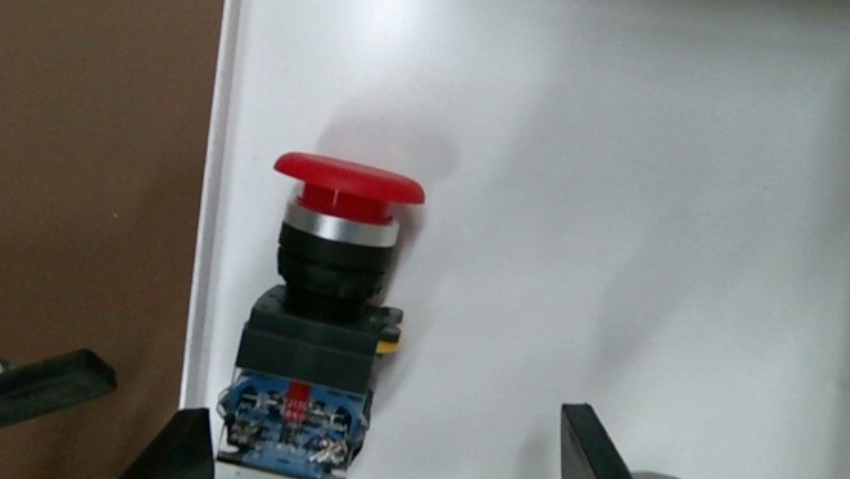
Is the gap between the fingertips and the red-capped button smaller than 200 mm? Write 1 for yes and 0 for no.
1

